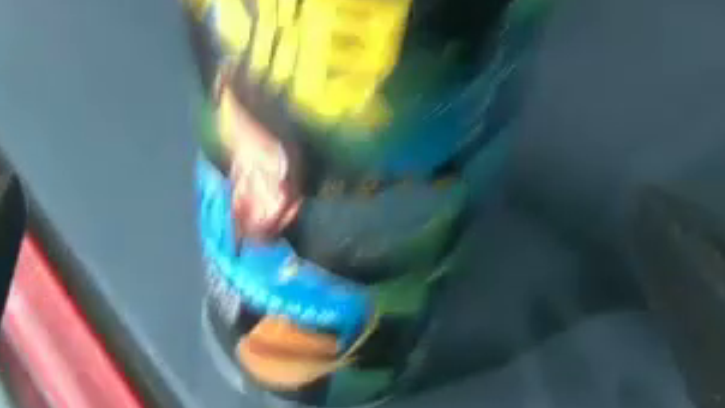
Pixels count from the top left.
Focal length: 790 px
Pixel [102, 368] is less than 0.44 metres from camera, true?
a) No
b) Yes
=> b)
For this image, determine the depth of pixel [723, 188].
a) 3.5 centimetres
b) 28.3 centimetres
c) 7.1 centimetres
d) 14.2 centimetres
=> b)
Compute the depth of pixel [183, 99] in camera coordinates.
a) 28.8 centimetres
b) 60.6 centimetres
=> a)
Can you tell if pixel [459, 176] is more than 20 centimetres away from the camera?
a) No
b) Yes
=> a)
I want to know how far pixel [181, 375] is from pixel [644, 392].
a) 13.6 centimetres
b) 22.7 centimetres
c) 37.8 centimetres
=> a)
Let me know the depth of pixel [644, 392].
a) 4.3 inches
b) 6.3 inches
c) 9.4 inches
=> c)
